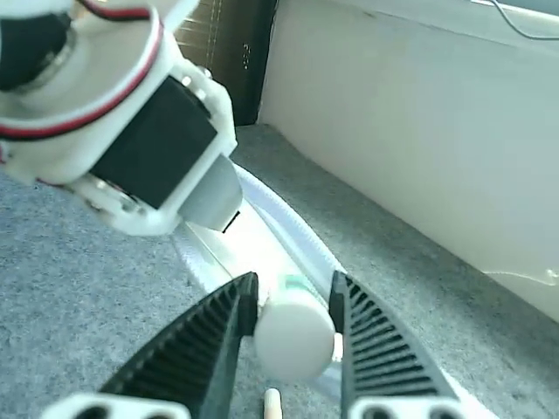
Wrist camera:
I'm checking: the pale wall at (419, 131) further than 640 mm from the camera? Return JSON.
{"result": false}
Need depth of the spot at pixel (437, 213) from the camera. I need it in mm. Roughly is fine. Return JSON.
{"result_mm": 509}
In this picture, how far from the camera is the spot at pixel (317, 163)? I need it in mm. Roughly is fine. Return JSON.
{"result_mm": 662}
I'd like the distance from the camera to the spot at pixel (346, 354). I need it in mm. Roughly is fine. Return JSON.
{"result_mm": 91}
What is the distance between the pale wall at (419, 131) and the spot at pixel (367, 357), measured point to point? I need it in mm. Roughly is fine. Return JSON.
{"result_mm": 462}
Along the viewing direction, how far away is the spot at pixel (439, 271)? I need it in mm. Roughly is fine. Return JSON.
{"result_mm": 456}
